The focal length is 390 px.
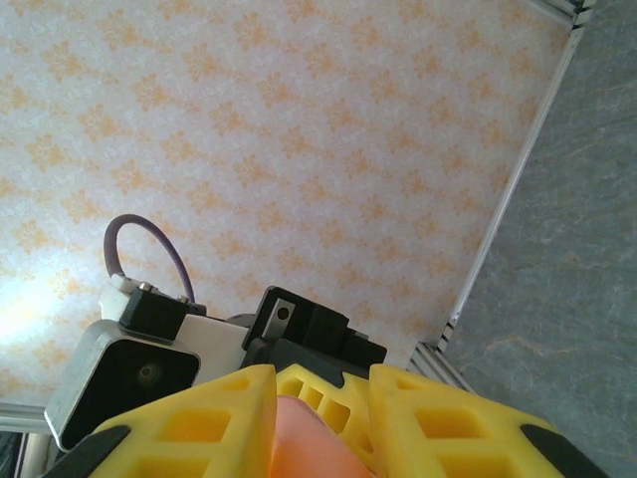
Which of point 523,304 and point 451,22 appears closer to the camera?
point 523,304

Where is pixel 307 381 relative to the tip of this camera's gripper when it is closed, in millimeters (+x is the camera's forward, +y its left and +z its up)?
(50, 6, -19)

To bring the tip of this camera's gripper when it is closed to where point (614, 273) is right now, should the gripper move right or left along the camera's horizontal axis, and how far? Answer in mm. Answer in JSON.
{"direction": "right", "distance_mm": 385}

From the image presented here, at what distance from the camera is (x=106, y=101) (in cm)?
60.9

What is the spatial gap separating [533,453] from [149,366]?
0.436 feet

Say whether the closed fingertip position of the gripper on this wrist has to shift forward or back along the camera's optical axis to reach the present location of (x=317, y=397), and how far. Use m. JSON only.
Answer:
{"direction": "forward", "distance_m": 0.046}

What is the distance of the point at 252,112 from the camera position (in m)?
0.66

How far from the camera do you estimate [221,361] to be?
7.23 inches

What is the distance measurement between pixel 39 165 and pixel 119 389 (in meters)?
0.63

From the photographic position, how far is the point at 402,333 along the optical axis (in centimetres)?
85.9

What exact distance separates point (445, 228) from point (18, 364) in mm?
847

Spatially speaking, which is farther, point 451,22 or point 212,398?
point 451,22

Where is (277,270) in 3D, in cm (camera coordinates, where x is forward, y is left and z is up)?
(75.1, 8.7, -6.7)

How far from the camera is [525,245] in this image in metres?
0.66

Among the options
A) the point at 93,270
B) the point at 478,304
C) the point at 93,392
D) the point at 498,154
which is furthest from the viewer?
the point at 498,154

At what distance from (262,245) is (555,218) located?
0.50 metres

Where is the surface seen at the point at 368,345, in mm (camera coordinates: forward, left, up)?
(202, -24, -57)

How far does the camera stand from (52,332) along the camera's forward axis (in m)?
0.69

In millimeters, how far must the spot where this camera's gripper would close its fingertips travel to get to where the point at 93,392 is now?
92

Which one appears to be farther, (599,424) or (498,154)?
(498,154)

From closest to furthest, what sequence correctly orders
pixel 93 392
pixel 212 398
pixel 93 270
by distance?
1. pixel 212 398
2. pixel 93 392
3. pixel 93 270

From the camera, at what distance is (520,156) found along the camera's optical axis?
745 millimetres

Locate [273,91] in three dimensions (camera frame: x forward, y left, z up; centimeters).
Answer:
(66.1, 8.4, 24.6)

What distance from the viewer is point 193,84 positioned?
630 millimetres

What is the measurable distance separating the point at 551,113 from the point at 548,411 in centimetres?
49.1

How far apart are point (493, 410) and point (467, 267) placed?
32.83 inches

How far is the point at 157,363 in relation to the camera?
0.486 feet
